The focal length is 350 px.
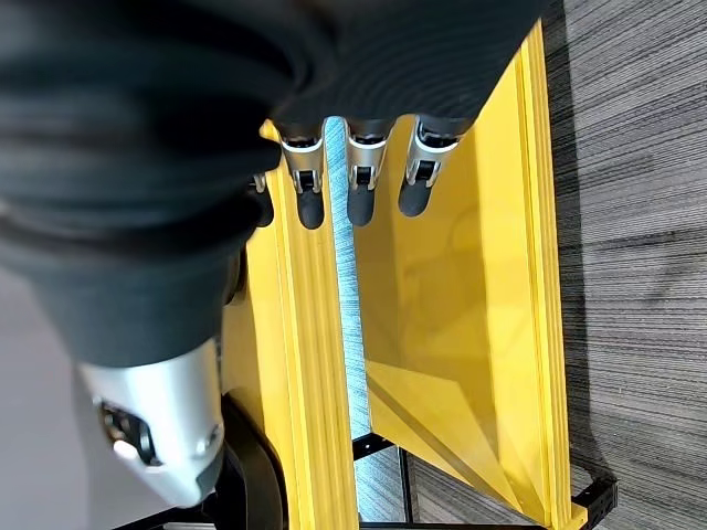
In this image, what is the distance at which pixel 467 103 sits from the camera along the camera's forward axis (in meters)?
0.080

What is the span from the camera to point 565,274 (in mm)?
600

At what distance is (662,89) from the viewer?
46.3 centimetres

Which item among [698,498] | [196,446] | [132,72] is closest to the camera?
[132,72]

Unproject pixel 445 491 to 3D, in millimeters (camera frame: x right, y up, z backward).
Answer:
(272, -525, -879)

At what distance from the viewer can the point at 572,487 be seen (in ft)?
2.056

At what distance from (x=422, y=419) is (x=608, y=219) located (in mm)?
463

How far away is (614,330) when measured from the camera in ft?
1.808

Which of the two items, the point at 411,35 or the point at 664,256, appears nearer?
the point at 411,35

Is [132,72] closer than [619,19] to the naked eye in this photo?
Yes

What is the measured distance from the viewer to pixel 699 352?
468mm

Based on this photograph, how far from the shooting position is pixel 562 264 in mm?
602

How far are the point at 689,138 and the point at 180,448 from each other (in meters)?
0.658

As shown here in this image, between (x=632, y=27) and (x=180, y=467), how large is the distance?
722 millimetres

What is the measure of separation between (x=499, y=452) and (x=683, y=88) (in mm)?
561

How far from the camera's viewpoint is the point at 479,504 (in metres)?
0.795

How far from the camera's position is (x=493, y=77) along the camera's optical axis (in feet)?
0.244

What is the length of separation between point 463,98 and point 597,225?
24.03 inches

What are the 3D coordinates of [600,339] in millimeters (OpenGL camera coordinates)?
(429, -92, -569)

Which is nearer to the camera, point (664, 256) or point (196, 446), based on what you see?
point (196, 446)

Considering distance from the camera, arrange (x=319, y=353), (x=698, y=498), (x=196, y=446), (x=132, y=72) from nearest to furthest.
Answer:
(x=132, y=72) → (x=196, y=446) → (x=319, y=353) → (x=698, y=498)

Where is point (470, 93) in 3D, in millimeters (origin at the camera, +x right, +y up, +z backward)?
(29, 42, -77)

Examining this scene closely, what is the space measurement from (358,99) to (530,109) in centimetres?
47.5
